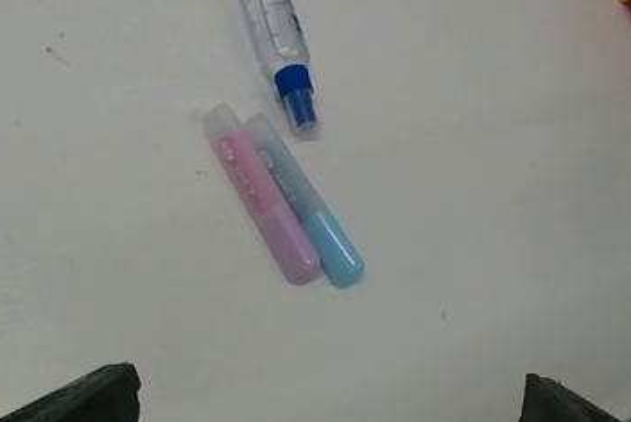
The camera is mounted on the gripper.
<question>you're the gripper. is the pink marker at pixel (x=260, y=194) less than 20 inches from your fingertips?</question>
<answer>Yes.</answer>
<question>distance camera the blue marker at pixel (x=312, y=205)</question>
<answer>About 16.9 inches.</answer>
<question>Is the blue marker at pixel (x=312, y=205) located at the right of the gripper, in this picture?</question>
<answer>No.</answer>
